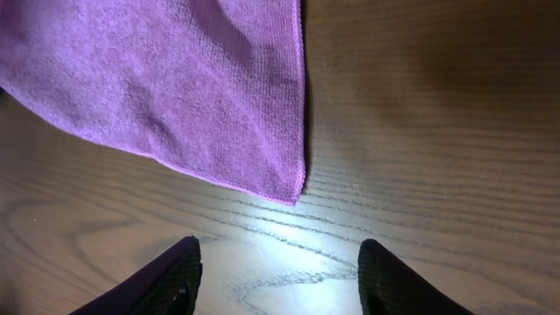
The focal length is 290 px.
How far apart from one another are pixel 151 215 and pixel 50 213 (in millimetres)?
137

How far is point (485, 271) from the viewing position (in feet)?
0.52

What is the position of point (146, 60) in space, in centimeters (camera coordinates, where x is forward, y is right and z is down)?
(21.7, -10.2, -7.4)

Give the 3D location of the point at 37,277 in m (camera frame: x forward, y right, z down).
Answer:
(0.320, -0.270, 0.134)

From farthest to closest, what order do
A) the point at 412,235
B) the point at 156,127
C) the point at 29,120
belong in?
the point at 29,120, the point at 156,127, the point at 412,235

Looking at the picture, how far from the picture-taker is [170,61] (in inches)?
8.25

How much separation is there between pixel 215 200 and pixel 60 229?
0.20 meters

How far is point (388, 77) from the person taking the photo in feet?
0.53

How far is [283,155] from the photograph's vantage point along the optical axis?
18.8 cm

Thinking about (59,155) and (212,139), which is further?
(59,155)

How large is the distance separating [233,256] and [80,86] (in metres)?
0.19

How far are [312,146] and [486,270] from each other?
0.389 ft

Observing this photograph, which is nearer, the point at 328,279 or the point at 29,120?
the point at 328,279

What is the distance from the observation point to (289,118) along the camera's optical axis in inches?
7.12

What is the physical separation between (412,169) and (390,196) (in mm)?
20

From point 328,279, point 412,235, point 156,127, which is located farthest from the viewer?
point 156,127

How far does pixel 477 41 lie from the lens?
0.14 m

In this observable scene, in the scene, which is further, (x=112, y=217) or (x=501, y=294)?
(x=112, y=217)

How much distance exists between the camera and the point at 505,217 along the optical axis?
0.15 m

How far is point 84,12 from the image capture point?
225 mm

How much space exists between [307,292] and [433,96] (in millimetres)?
148

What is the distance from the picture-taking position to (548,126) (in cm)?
13.9

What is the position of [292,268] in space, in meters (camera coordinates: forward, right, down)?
(0.202, 0.009, 0.077)
